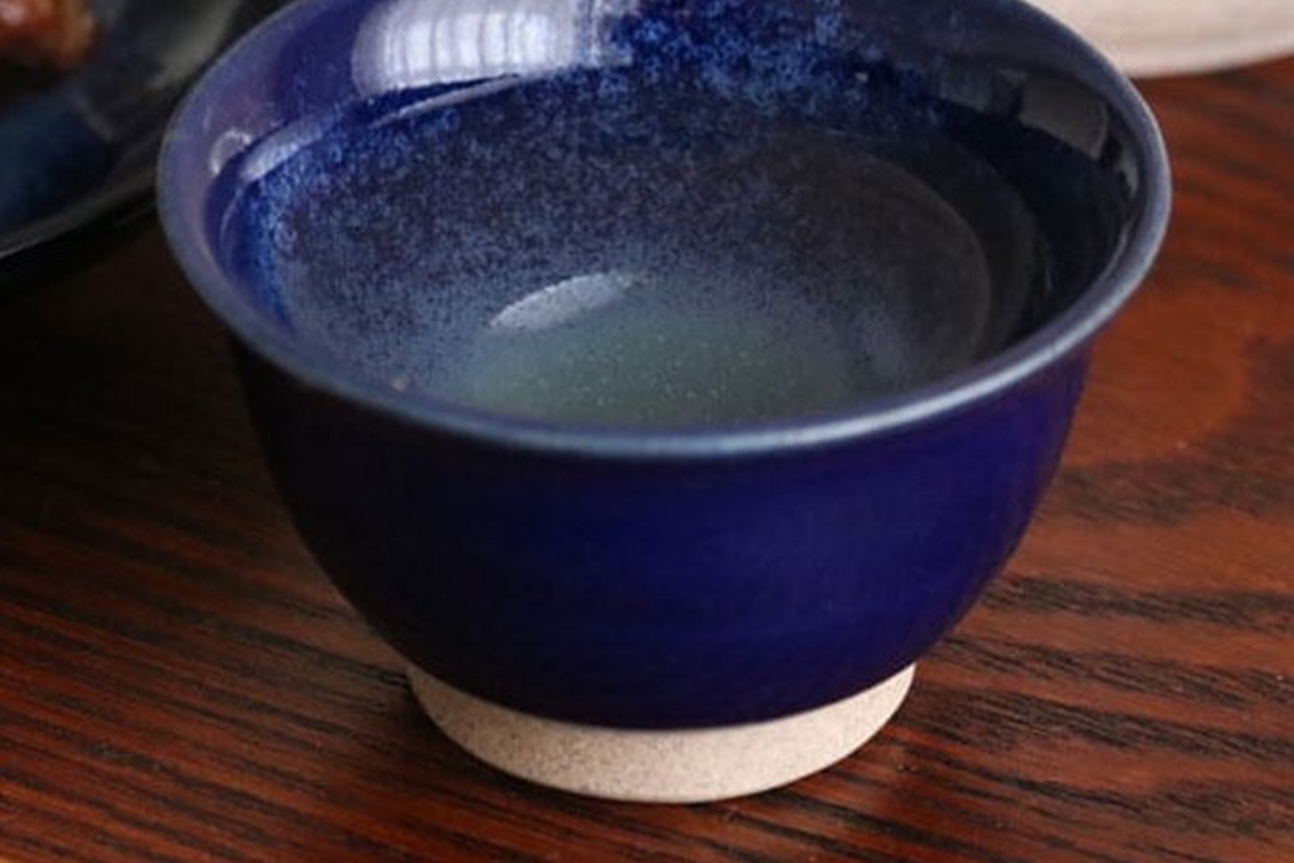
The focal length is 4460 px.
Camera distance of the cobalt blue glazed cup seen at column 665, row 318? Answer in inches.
14.1
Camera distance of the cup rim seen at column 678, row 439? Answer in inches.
12.0
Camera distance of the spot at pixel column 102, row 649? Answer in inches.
14.1
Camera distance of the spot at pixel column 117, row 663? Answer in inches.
14.0
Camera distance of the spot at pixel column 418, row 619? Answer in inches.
12.9
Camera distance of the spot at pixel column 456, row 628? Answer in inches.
12.8
